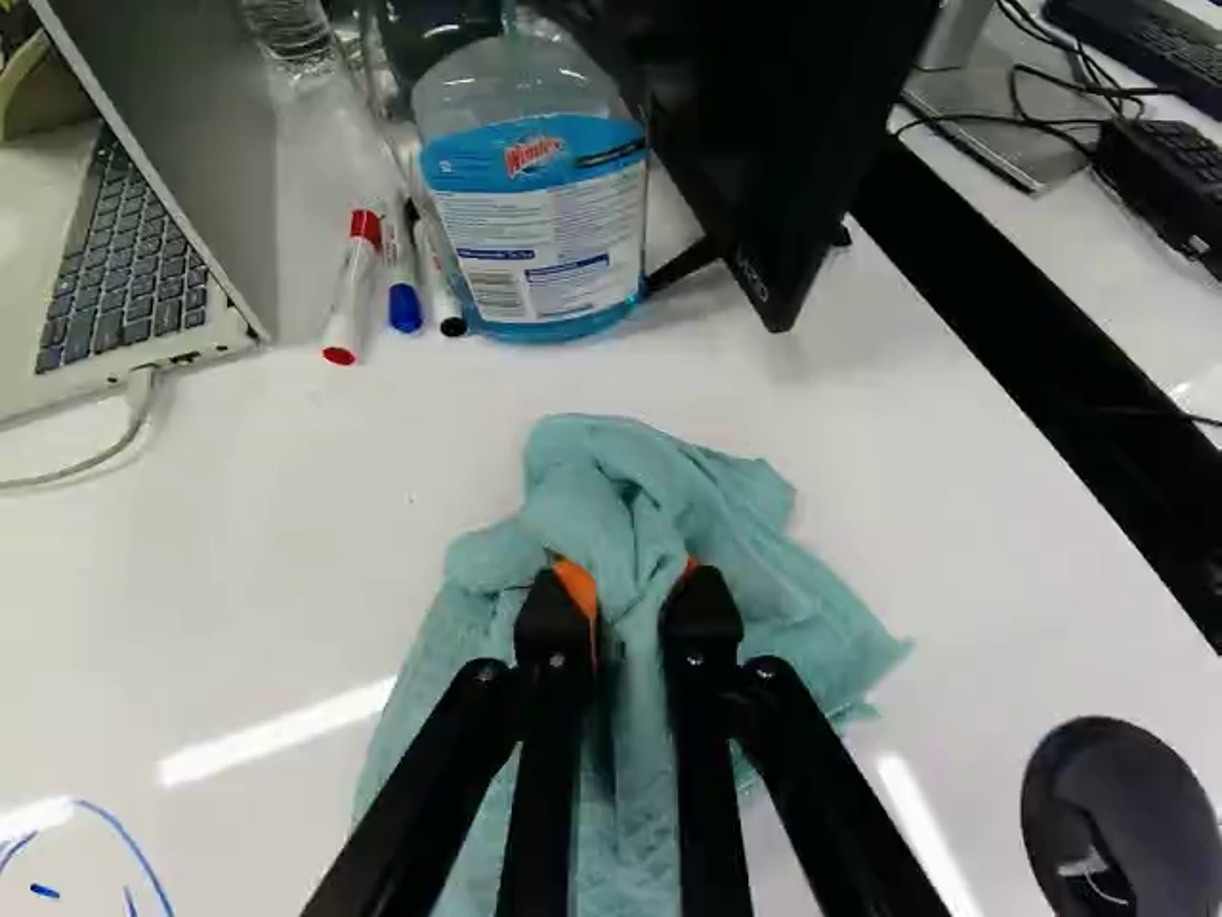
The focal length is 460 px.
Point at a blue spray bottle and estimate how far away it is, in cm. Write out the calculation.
Location: (535, 211)
Opposite edges: (417, 170), (646, 170)
Size in the image = 646 - 417 = 229 px
True size ~ 9.7 cm
Depth = focal length * true size / size in the image = 460 * 9.7 / 229 = 19.5 cm
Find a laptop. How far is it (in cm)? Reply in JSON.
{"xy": [134, 247], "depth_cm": 29.5}
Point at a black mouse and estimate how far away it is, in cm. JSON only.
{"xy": [1119, 820], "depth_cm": 17.7}
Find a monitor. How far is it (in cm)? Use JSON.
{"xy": [766, 136], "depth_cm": 18.3}
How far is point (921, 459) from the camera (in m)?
0.25
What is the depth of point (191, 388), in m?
0.26
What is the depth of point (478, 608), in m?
0.19
